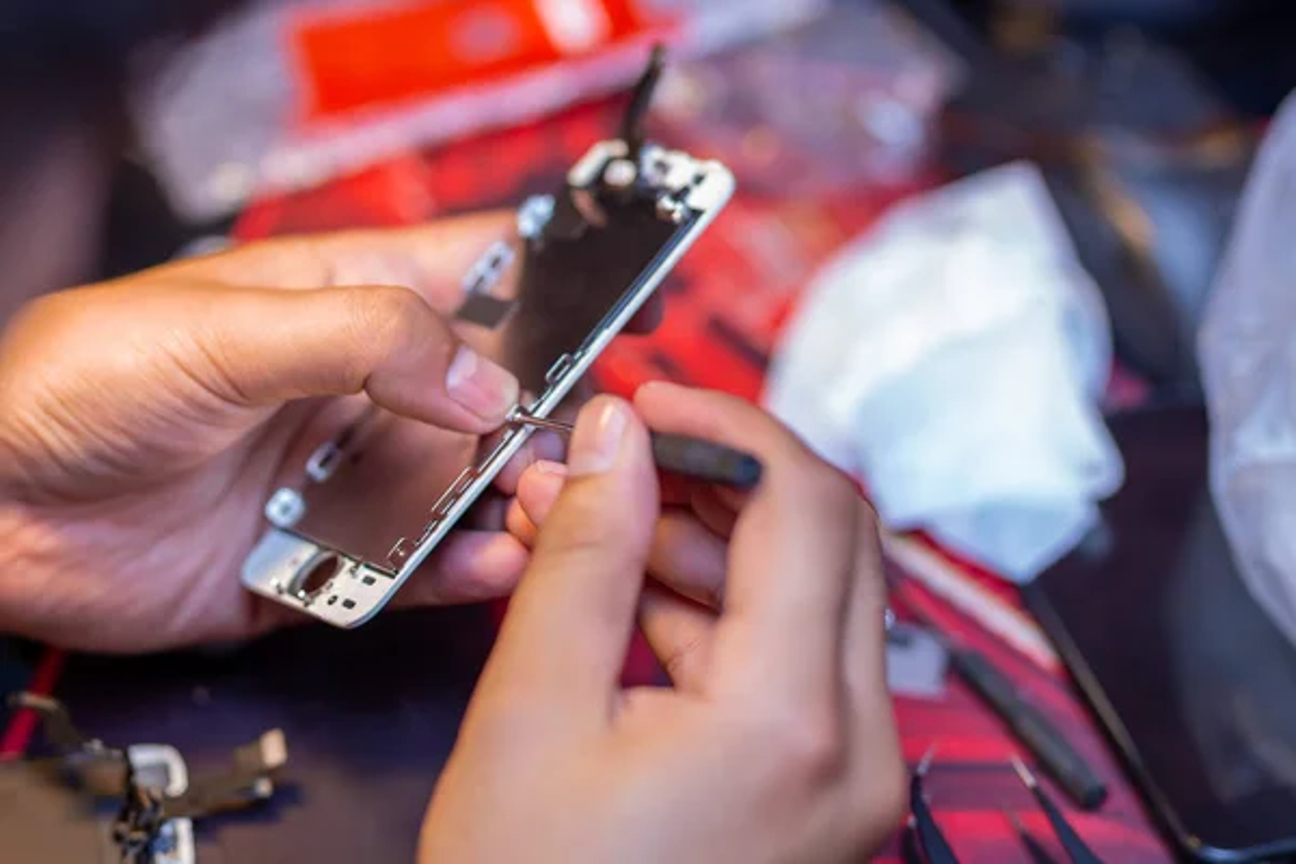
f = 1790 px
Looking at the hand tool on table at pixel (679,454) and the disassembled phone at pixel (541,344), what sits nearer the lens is the hand tool on table.
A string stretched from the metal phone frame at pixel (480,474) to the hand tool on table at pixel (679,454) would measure six centimetres.
